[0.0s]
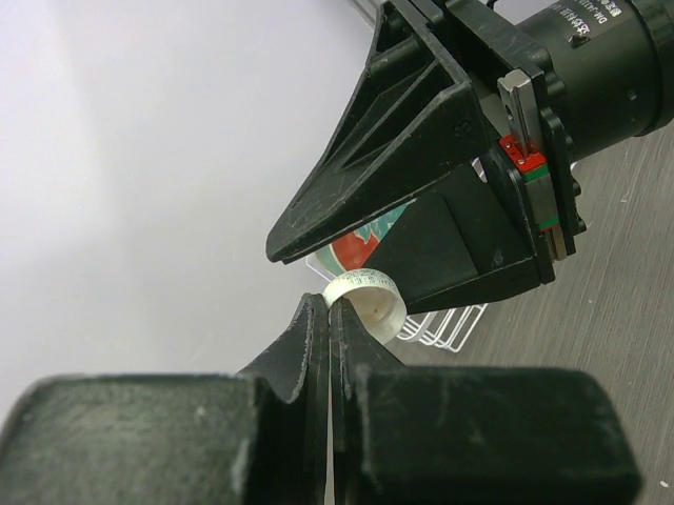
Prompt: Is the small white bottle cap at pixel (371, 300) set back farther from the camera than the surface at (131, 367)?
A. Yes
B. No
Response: B

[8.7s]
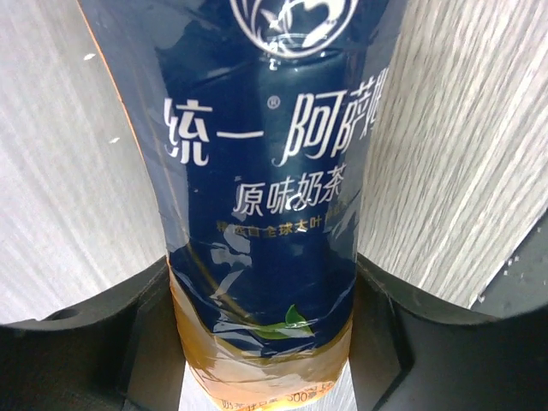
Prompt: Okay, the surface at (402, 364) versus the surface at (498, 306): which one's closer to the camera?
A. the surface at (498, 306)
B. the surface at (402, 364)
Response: B

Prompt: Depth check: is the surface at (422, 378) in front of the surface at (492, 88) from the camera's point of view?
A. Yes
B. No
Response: A

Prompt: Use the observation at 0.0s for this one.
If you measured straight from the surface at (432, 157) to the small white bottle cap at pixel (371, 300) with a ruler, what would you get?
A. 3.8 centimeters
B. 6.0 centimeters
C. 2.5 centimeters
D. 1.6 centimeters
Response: B

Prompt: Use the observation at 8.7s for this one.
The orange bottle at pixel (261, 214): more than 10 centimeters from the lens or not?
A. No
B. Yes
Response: A

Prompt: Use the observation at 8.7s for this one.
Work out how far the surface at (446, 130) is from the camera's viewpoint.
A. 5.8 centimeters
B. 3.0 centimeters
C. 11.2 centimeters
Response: C

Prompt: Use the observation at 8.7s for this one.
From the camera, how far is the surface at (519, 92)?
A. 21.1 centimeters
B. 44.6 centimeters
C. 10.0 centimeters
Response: C

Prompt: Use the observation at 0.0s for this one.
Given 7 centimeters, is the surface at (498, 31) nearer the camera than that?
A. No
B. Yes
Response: A

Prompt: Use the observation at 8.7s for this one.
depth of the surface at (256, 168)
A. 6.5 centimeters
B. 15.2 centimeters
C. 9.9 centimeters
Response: A

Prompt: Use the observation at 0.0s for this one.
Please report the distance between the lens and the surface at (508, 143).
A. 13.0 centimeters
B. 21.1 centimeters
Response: A

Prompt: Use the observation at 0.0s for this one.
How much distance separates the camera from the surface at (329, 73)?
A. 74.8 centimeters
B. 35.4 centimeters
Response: A

